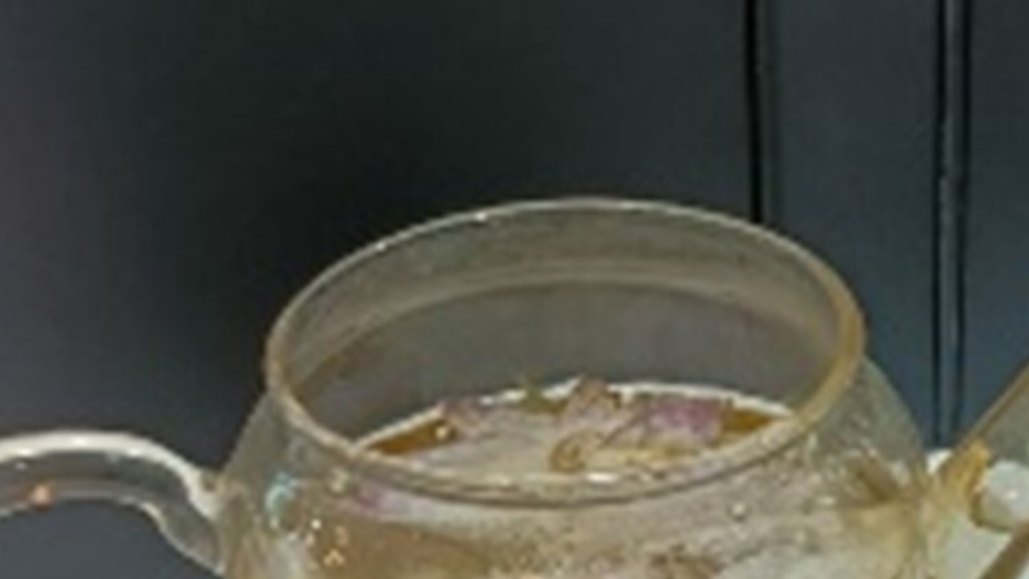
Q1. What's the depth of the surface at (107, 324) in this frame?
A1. Along the camera's viewing axis, the surface at (107, 324) is 83.7 centimeters out.

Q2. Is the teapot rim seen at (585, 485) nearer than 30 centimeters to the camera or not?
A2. No.

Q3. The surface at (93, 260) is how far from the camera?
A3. From where the picture was taken, the surface at (93, 260) is about 82.7 centimeters away.

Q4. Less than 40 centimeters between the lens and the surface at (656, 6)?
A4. No.

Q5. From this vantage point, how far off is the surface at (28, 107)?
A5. The z-distance from the camera to the surface at (28, 107) is 80.2 centimeters.

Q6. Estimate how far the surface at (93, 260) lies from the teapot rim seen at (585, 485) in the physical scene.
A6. Taking depth into account, the teapot rim seen at (585, 485) and the surface at (93, 260) are 16.5 centimeters apart.

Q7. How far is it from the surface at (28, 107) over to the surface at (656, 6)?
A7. Measured in 3D, the distance from the surface at (28, 107) to the surface at (656, 6) is 12.1 centimeters.

